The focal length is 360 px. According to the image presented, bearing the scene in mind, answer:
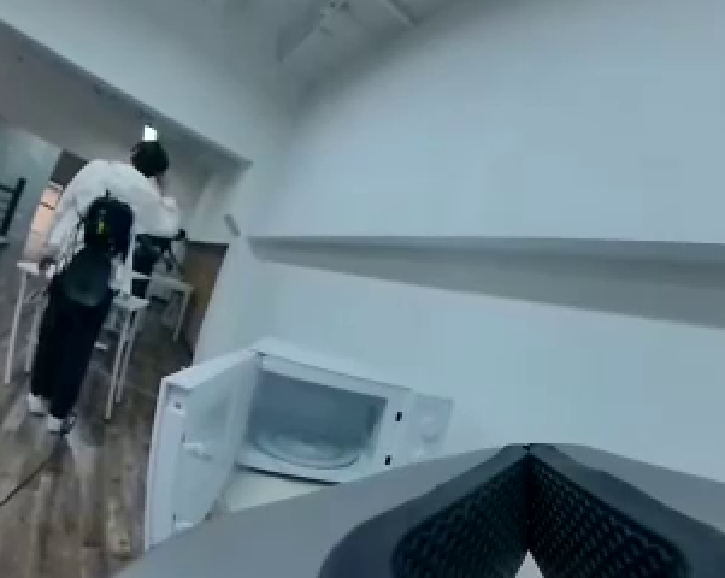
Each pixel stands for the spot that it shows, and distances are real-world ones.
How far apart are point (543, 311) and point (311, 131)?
254.8 cm

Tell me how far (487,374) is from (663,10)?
1.356m

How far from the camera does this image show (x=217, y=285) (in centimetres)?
377.8

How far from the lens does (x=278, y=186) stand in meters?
3.081

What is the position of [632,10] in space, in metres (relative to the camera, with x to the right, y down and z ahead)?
(0.813, -0.980, 0.793)

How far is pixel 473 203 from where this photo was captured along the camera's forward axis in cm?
113.4

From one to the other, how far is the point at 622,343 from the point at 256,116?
142.23 inches

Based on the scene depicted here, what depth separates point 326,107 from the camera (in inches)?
113.32

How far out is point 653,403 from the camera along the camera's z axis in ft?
2.082

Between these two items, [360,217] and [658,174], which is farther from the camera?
[360,217]

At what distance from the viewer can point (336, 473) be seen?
0.808 m

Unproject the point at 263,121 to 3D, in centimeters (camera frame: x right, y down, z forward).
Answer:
(-100.9, -153.1, 346.7)

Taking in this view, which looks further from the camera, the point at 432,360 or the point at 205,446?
the point at 432,360

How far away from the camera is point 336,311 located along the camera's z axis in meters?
1.971

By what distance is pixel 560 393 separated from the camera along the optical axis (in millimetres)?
854

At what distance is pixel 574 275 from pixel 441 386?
59.6 cm

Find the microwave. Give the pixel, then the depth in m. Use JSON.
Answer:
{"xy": [321, 420], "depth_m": 1.038}
